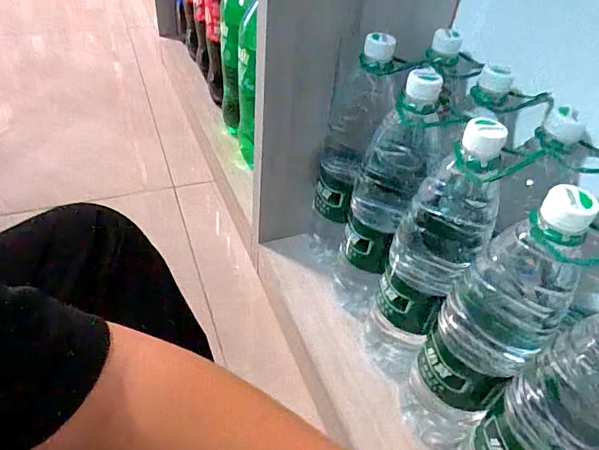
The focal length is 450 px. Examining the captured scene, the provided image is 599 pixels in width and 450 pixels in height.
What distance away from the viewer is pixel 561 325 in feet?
1.268

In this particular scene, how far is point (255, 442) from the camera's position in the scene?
0.248 m

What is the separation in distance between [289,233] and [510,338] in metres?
0.374

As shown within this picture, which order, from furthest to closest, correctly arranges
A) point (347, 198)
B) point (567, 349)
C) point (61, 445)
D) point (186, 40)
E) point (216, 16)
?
point (186, 40)
point (216, 16)
point (347, 198)
point (567, 349)
point (61, 445)

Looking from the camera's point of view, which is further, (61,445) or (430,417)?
(430,417)

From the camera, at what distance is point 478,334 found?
421mm

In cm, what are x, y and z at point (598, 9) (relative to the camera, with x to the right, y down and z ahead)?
(29.3, -21.1, 44.3)

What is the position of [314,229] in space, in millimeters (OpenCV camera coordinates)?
(23, 6, 699)

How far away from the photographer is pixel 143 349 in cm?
26.4

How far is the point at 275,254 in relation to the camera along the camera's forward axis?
2.271 feet

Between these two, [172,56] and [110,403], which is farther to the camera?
[172,56]

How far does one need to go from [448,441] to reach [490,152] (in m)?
0.318

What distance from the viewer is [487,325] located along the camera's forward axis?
419 millimetres

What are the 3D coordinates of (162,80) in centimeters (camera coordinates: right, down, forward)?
(-39.9, -42.3, 132.3)

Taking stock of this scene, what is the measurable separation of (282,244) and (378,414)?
0.956ft

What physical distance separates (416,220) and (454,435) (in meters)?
0.240

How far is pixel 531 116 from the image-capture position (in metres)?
0.462

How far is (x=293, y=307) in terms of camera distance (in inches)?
24.69

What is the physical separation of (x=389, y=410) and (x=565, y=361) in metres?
0.215

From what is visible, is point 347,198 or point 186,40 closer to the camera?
point 347,198

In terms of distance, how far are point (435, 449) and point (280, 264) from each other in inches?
12.50

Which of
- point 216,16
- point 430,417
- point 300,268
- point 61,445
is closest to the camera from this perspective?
point 61,445

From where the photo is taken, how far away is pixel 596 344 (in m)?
0.371
